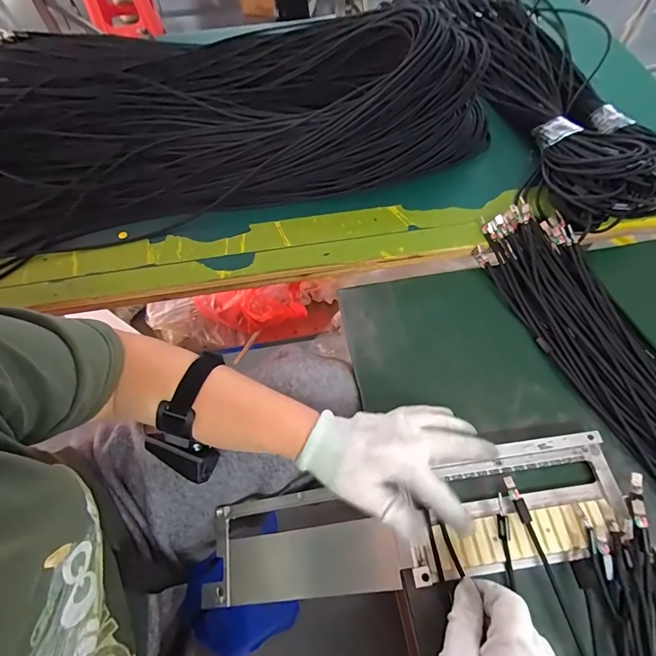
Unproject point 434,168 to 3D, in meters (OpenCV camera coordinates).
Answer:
(0.144, -0.215, 0.513)

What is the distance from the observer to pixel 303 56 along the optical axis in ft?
1.744

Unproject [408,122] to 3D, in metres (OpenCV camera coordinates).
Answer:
(0.097, -0.248, 0.459)

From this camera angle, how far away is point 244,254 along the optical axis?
0.470m

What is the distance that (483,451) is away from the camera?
1.110 feet

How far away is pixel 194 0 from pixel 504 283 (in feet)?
8.433

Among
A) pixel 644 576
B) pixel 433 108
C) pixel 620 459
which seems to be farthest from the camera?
pixel 433 108

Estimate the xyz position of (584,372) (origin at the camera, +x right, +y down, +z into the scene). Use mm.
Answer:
(273, 47, 405)

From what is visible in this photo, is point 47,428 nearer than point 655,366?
Yes

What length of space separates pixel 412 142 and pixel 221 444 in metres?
0.413

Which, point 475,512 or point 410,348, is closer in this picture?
point 475,512

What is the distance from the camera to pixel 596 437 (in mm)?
364

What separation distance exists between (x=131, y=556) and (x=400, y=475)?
280 millimetres

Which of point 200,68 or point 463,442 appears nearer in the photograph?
point 463,442

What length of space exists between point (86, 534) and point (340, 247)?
0.375m

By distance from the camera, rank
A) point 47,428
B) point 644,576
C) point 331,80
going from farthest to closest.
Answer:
point 331,80
point 644,576
point 47,428

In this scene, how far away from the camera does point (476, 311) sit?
0.445 metres

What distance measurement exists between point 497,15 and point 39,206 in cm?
77.3

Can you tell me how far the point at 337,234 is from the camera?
48.2cm

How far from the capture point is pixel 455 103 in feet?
1.521

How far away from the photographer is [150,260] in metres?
0.464

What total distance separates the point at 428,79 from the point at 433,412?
37.5 centimetres

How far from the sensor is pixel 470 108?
49.0cm
